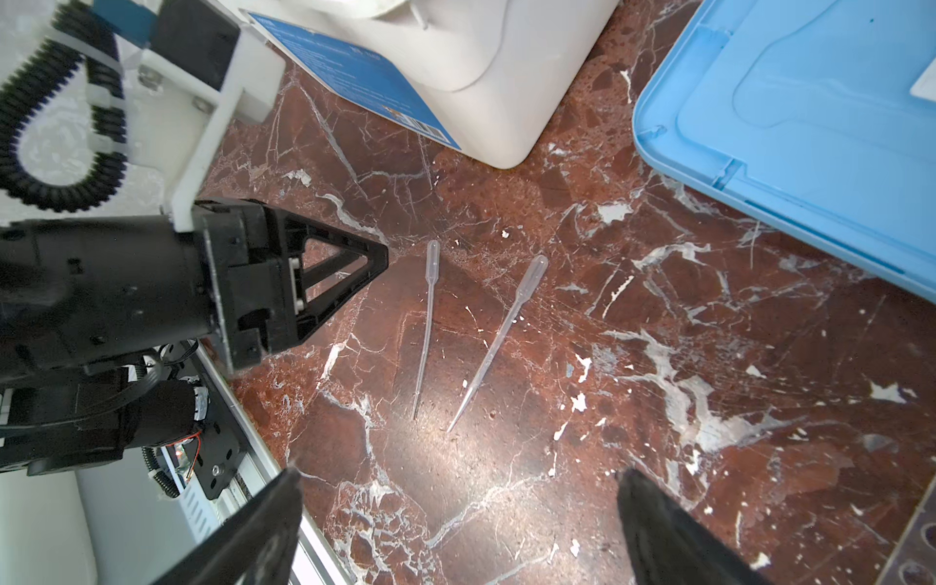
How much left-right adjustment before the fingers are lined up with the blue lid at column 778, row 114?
Right: 0.19 m
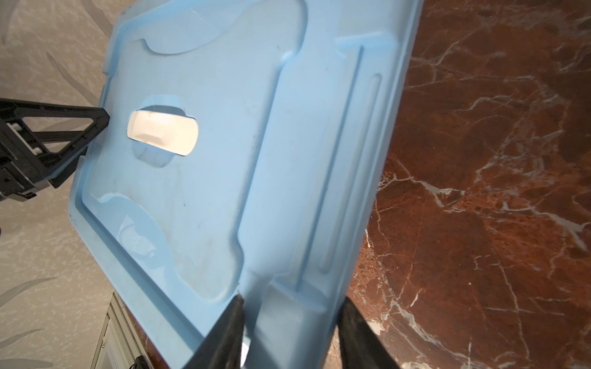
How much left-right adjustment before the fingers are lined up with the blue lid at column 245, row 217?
Left: 0.02 m
